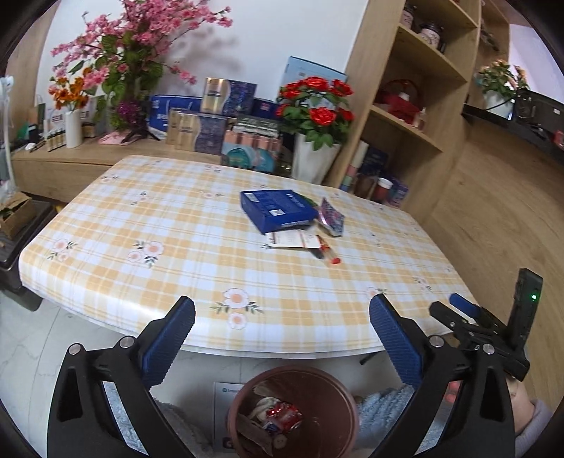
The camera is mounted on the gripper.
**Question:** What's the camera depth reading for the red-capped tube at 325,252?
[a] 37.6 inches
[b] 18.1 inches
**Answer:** [b]

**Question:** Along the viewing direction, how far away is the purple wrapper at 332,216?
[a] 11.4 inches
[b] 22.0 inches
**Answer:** [b]

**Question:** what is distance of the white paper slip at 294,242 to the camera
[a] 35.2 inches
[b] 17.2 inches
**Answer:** [b]

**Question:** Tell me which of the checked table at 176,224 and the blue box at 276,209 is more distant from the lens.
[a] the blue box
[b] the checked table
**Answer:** [a]

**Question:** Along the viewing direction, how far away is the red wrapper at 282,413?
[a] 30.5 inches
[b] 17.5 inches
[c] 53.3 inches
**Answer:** [b]

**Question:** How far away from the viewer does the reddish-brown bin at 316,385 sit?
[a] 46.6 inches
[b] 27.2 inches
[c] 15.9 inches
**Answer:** [c]

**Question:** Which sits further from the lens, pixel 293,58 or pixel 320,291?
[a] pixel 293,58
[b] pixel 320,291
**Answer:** [a]

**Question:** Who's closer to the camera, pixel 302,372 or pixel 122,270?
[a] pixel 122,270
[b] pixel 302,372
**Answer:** [a]

